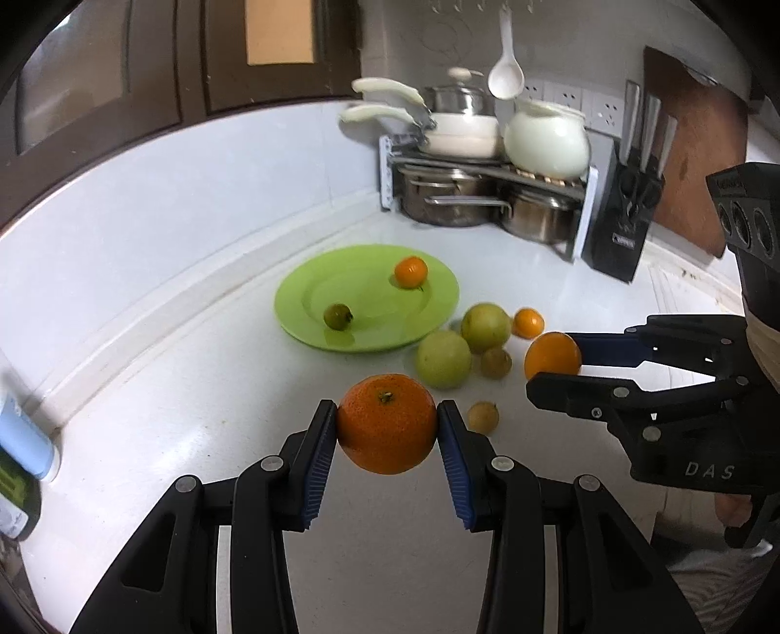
The black knife block seen at (629,203) would end up on which side, left or right, if the picture were turned through 360°? right
If a push sent the big orange seen at (385,421) sliding away from the black knife block seen at (629,203), which direction would it head from the camera's viewpoint, right or left? left
If both were identical tools, which would look smaller to this wrist camera, the big orange seen at (385,421) or the green tomato seen at (442,353)? the green tomato
